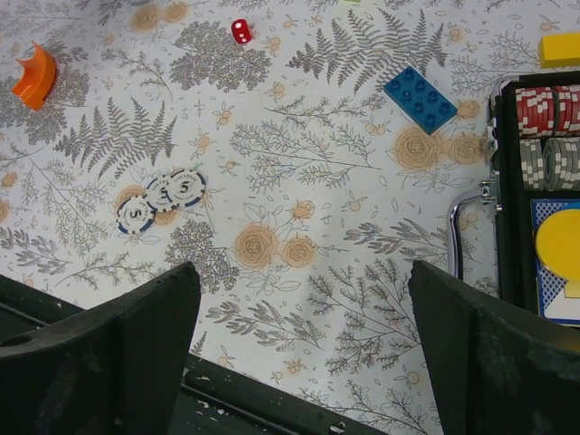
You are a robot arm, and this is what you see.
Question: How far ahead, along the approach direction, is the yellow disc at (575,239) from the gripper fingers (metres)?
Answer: 0.080 metres forward.

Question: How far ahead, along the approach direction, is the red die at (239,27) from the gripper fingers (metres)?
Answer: 0.340 metres forward.

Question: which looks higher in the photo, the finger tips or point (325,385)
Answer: In the photo, the finger tips appear higher than point (325,385).

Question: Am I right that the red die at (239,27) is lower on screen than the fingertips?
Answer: No.

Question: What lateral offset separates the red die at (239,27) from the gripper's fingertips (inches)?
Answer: It's 2.8 inches left.

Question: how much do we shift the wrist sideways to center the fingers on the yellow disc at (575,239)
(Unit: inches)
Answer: Probably 7.3 inches right.

